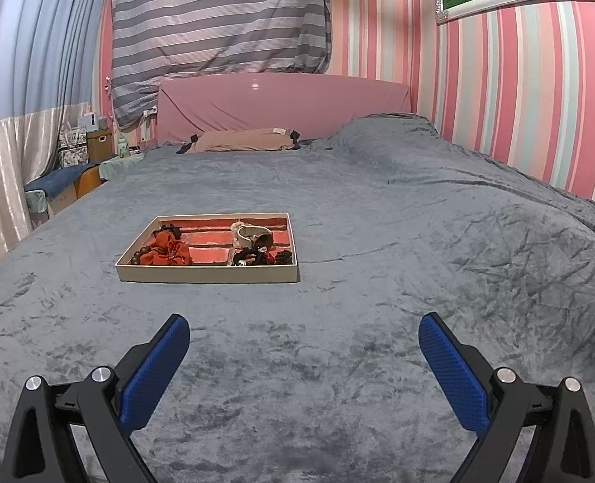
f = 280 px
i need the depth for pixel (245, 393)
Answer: 27.6 cm or so.
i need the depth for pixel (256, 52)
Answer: 174.6 cm or so.
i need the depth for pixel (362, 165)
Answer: 128.2 cm or so.
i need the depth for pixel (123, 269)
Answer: 43.1 cm or so.
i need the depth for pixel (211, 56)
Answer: 170.8 cm or so.
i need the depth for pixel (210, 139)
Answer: 178.5 cm or so.
